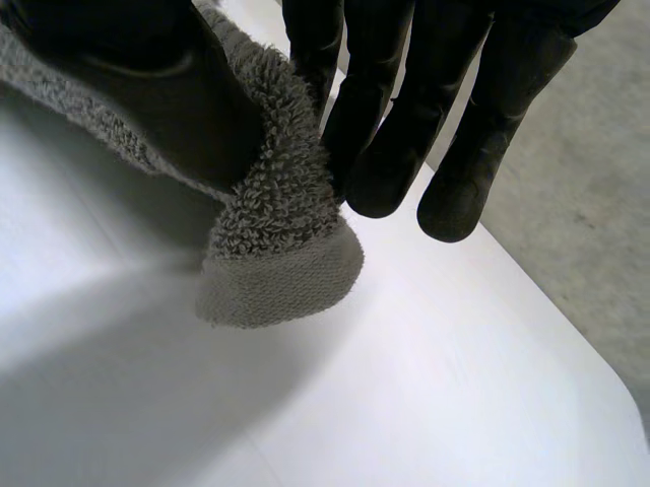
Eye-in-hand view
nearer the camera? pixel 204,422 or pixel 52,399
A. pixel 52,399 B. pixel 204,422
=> A. pixel 52,399
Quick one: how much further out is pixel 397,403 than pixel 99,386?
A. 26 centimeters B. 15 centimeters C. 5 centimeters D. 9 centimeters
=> D. 9 centimeters
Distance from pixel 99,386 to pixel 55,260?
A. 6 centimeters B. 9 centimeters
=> A. 6 centimeters
